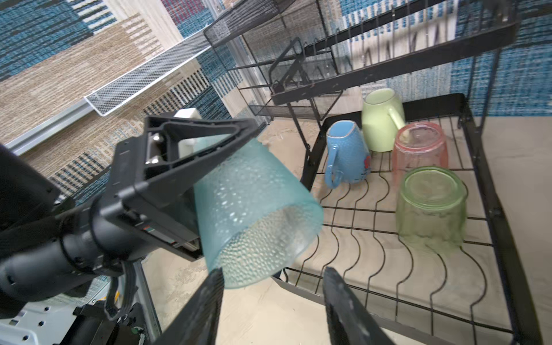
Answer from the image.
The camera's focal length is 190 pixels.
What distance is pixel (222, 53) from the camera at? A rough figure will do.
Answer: 74 centimetres
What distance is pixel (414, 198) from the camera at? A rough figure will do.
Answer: 25 centimetres
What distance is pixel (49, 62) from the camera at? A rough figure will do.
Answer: 47 centimetres
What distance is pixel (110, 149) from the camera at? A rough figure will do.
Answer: 58 centimetres
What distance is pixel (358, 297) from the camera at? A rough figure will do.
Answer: 29 centimetres
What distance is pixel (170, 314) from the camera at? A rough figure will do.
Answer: 44 centimetres
